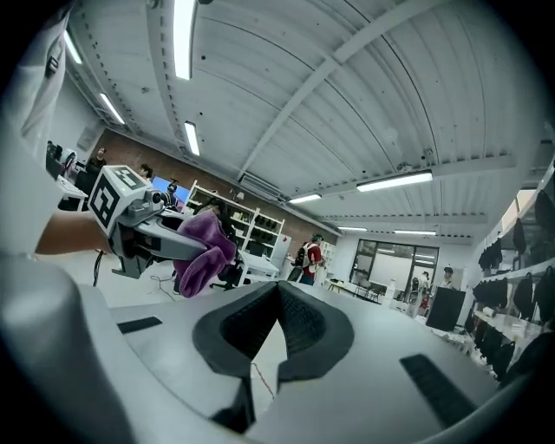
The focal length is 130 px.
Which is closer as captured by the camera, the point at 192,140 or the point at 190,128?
the point at 190,128

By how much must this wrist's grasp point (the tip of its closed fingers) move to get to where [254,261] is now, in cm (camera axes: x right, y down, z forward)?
(-44.2, 77.1, 223.6)

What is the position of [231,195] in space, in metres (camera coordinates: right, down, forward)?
(-1.648, -0.738, 4.377)

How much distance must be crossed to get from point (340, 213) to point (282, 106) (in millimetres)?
4066

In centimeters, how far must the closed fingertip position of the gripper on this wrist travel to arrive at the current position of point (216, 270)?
10.5

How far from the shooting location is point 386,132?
40.78 inches

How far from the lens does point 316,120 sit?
1580 mm

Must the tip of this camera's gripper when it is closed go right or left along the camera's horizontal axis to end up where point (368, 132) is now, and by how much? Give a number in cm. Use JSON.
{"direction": "right", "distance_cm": 120.6}

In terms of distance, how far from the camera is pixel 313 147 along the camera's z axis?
2.12m

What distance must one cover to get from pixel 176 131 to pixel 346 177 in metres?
4.26

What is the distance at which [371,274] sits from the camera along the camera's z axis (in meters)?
4.59

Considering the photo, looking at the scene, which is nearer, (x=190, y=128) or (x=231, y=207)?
(x=190, y=128)

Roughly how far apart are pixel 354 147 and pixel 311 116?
0.82 m

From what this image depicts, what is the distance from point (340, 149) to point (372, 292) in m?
5.30

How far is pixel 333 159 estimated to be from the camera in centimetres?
223.3

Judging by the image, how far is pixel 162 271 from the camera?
6.030 feet

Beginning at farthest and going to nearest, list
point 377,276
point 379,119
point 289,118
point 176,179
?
point 377,276 → point 176,179 → point 289,118 → point 379,119

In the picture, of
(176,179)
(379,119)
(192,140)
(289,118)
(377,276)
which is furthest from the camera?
(377,276)

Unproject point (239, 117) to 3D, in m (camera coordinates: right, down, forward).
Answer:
(-0.674, -1.718, 1.915)

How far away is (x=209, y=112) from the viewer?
1.90 m

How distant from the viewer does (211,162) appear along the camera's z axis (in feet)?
12.90

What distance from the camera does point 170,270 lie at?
2.01 m

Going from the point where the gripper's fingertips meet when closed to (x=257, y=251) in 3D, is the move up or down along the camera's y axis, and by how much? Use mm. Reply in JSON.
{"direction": "down", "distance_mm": 1014}

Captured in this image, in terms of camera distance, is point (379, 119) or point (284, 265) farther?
point (284, 265)

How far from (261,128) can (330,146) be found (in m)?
1.23

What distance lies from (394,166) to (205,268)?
265.3 centimetres

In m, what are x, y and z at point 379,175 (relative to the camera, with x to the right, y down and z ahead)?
(1.875, -0.770, 2.054)
